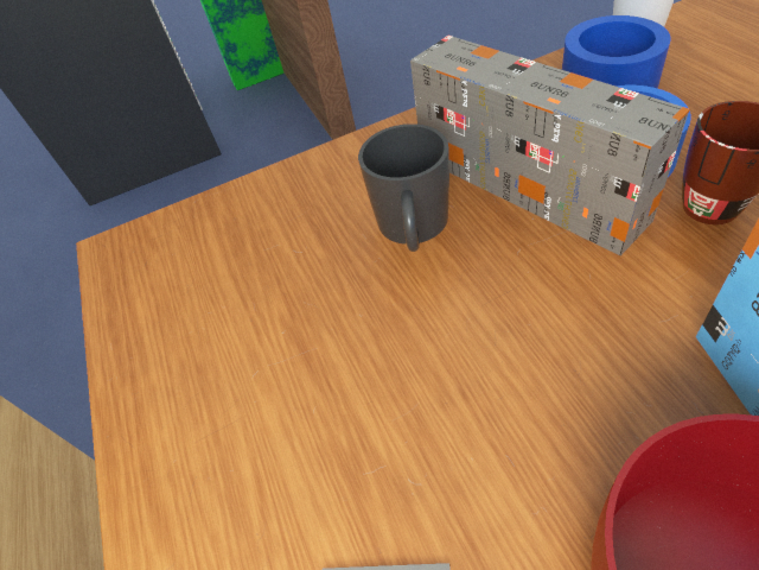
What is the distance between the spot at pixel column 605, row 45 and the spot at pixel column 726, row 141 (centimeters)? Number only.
23.3

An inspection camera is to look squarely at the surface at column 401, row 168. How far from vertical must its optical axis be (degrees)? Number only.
86

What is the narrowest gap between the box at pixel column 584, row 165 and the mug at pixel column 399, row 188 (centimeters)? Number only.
3.3

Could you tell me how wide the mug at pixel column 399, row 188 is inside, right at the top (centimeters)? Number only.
7.0

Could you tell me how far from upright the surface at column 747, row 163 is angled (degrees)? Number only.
1

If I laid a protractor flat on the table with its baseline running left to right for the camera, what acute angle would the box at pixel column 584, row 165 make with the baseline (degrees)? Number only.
46

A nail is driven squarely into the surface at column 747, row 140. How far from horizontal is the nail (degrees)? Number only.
4

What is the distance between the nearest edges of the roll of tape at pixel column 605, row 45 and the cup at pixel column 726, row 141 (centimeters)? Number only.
13.7

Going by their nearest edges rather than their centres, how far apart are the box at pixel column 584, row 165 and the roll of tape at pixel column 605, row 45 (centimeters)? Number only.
12.3

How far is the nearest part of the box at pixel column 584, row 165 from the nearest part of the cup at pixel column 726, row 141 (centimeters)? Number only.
1.9

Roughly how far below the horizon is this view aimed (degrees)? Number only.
49

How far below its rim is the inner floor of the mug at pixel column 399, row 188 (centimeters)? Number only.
7.1

